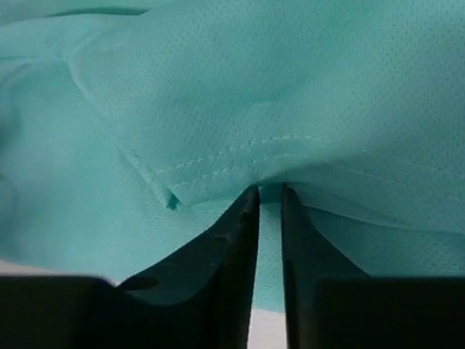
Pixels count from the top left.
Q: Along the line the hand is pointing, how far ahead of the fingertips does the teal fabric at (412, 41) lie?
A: 0.008 meters
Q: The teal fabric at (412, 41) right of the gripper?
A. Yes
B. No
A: A
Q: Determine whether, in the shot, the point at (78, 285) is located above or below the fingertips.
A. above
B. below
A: B
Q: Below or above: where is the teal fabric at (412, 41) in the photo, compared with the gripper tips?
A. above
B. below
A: A
